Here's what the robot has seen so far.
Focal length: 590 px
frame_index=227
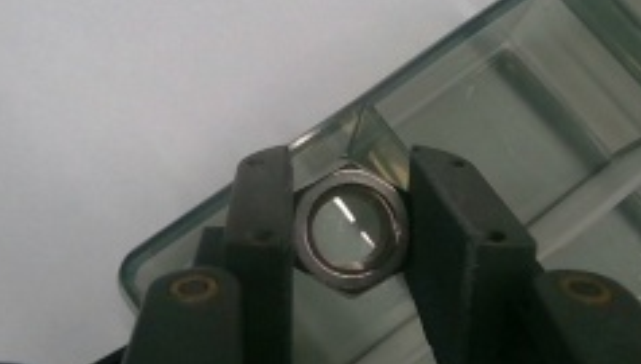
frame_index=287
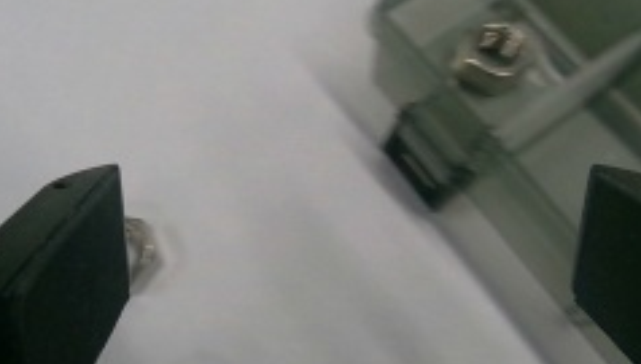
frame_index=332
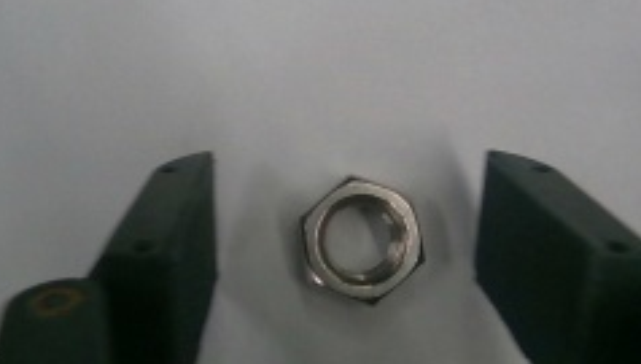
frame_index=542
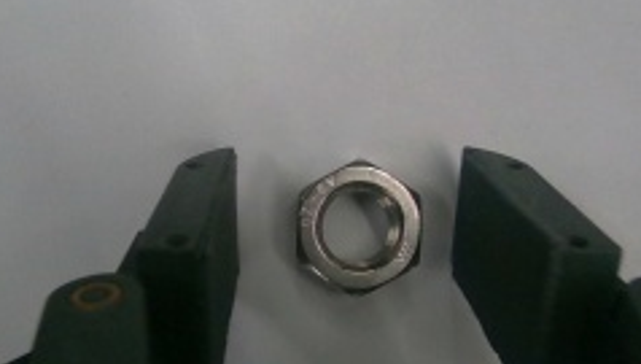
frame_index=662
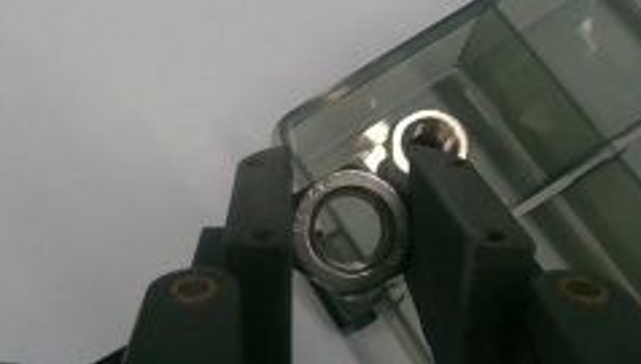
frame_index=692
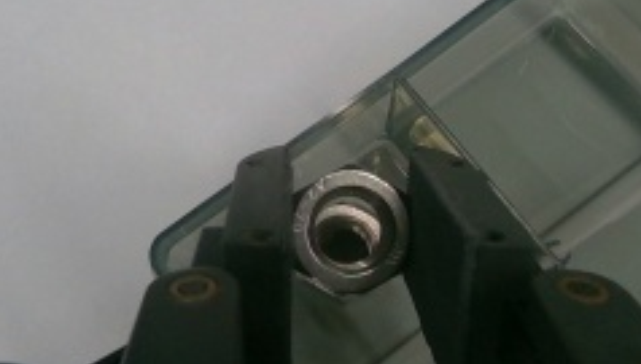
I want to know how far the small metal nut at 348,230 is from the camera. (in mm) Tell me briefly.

Close to 97 millimetres.

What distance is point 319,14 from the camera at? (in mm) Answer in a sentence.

Point 319,14 sits about 175 millimetres away.

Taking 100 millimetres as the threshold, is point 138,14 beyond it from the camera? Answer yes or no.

Yes

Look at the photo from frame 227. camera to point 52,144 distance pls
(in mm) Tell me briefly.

164 millimetres, roughly.

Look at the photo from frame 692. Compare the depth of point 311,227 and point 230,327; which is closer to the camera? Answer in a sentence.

Point 230,327 is nearer.

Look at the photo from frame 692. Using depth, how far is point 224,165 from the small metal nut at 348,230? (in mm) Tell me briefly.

roughly 75 millimetres

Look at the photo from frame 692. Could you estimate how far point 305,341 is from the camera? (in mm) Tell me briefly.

152 millimetres, roughly.

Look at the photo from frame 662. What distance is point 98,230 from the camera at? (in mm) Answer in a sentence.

That's 178 millimetres.

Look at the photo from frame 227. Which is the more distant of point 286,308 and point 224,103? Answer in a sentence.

The more distant is point 224,103.

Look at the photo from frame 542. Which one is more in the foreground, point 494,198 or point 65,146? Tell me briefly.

Point 494,198, I think.

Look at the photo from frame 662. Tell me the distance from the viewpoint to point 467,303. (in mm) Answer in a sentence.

I'd say 76 millimetres.

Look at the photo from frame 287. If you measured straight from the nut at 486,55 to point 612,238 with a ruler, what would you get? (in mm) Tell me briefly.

Estimated: 116 millimetres.

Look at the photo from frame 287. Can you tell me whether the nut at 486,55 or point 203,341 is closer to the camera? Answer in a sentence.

It's point 203,341.

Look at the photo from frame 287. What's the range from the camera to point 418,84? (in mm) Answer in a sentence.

Point 418,84 sits about 157 millimetres away.

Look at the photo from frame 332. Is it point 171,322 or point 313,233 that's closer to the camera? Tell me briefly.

Point 171,322, I think.

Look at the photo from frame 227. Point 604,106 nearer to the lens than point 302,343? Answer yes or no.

No

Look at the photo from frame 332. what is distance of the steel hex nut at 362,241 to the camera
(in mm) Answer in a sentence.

The steel hex nut at 362,241 sits about 113 millimetres away.

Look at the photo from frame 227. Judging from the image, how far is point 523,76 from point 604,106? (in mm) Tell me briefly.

Best guess: 26 millimetres.

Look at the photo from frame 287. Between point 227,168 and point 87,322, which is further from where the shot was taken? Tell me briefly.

Probably point 227,168.

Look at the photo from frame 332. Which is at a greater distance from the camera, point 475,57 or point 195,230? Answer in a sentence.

Point 475,57 is deeper.

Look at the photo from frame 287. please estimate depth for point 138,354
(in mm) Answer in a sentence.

I'd say 167 millimetres.

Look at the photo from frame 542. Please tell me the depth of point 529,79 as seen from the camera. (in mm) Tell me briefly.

Depth: 113 millimetres.

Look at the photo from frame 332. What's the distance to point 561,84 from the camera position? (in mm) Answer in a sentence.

Point 561,84 sits about 117 millimetres away.

